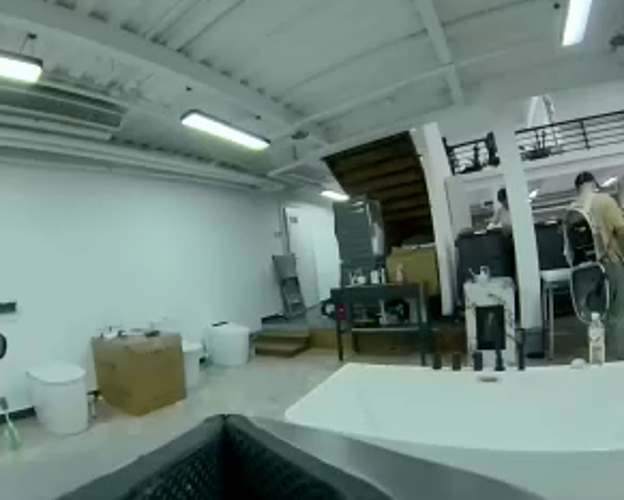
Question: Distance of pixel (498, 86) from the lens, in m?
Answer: Depth: 3.312m.

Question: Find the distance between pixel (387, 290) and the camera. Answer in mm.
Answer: It's about 3502mm away.

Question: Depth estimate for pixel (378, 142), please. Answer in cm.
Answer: 461.9cm, roughly.

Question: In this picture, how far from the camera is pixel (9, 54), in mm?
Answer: About 1227mm from the camera.

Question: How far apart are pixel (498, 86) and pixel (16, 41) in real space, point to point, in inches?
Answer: Just about 176.1in.

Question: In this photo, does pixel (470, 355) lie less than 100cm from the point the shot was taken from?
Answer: no

